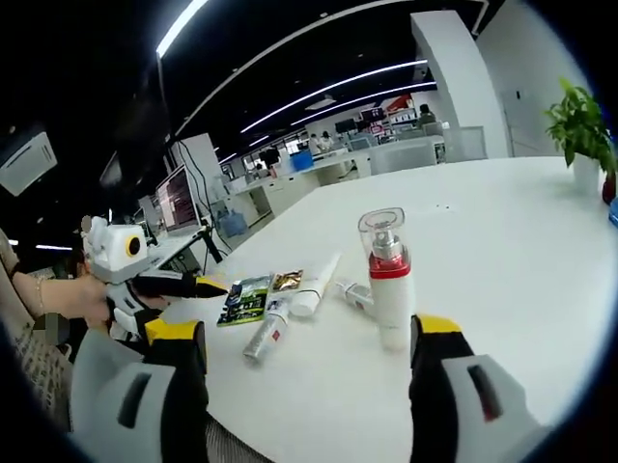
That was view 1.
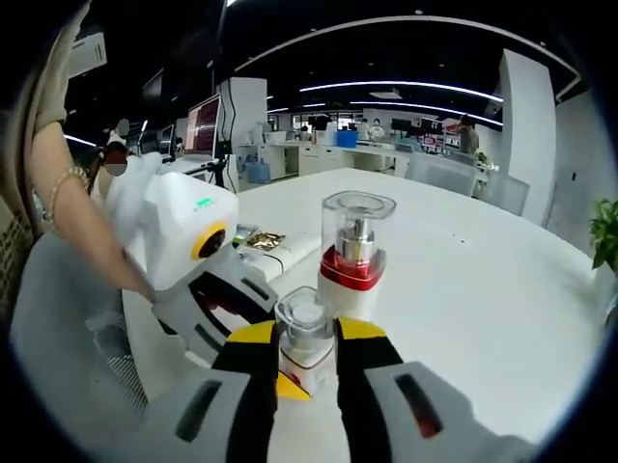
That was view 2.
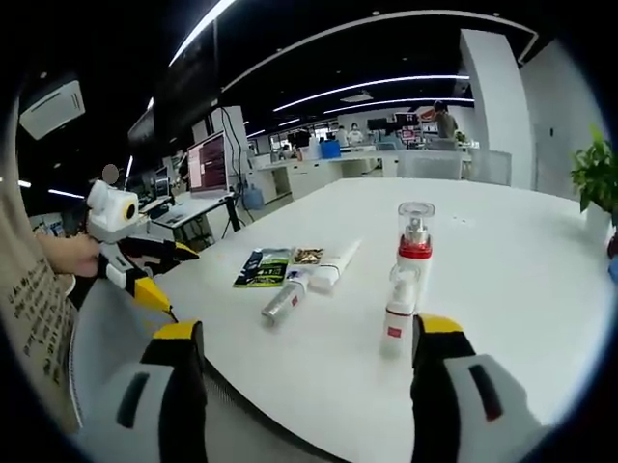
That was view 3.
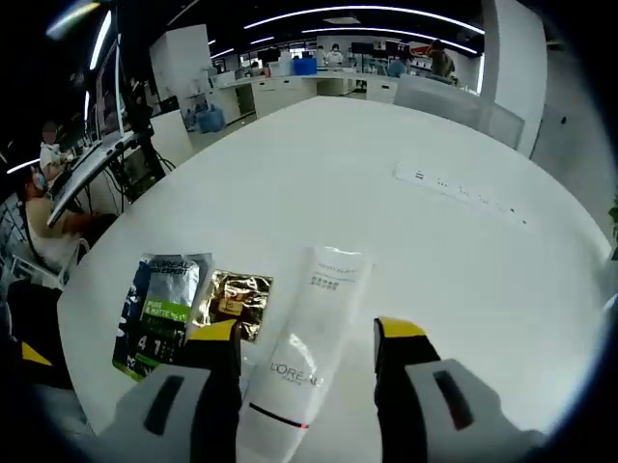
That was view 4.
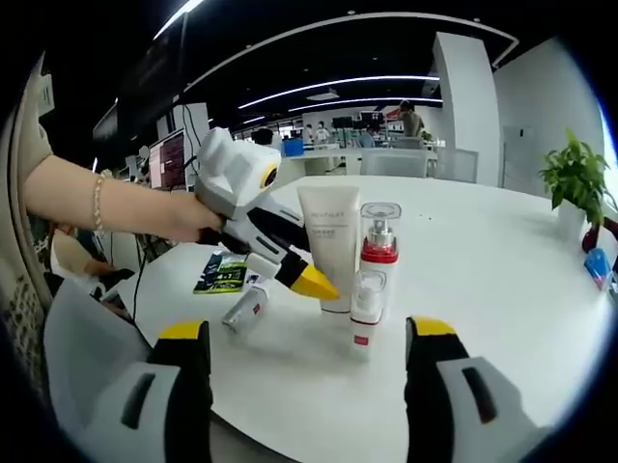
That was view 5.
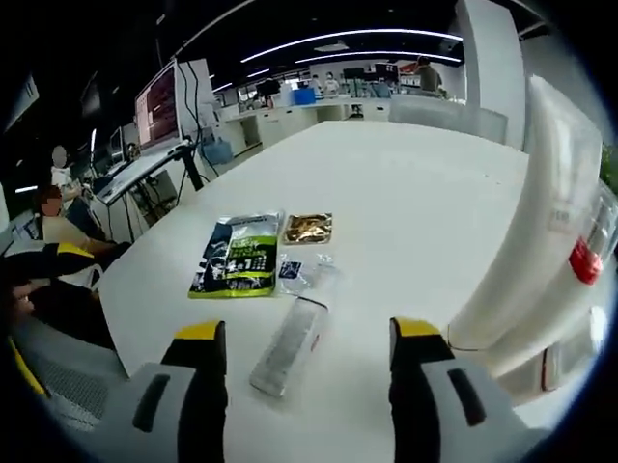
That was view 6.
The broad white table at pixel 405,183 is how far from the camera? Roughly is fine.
34cm
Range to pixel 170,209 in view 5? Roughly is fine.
18cm
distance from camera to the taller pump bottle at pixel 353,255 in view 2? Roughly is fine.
11cm
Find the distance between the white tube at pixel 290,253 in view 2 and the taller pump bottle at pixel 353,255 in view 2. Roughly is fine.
21cm
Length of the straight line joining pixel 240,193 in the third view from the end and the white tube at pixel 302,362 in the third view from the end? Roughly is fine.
24cm
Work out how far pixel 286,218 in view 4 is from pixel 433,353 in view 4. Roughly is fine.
20cm
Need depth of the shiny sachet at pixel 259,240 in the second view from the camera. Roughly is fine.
40cm
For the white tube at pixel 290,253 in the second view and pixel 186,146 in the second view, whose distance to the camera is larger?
pixel 186,146 in the second view
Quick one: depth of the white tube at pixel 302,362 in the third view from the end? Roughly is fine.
13cm
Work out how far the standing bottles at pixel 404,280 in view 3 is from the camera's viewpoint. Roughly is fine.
16cm
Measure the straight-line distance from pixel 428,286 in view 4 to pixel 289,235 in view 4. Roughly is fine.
15cm
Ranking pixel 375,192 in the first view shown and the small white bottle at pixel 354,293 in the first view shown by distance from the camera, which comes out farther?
pixel 375,192 in the first view shown
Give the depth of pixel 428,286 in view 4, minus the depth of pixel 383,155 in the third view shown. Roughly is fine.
-225cm
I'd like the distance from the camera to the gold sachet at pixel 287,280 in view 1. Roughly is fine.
43cm
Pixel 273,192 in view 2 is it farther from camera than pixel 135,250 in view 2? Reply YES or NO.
YES
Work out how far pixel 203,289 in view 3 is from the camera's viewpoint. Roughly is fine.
40cm
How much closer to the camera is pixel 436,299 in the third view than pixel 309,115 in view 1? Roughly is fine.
481cm
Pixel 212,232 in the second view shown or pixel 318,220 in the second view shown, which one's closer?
pixel 212,232 in the second view shown
